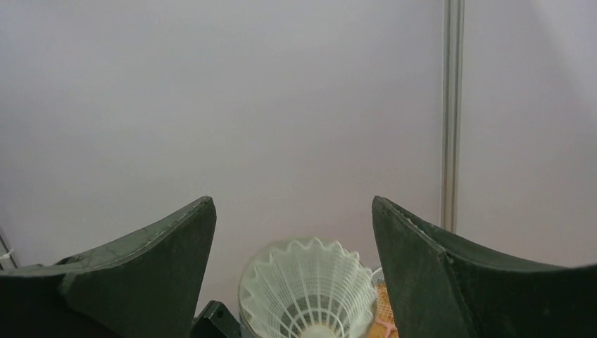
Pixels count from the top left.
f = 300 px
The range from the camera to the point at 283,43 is 0.620 metres.
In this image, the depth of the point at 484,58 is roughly 0.673 metres.
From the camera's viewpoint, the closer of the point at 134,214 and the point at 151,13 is the point at 151,13.
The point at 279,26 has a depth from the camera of 0.610 metres.
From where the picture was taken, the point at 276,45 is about 0.617 metres away.
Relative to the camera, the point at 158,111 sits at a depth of 0.583 metres.
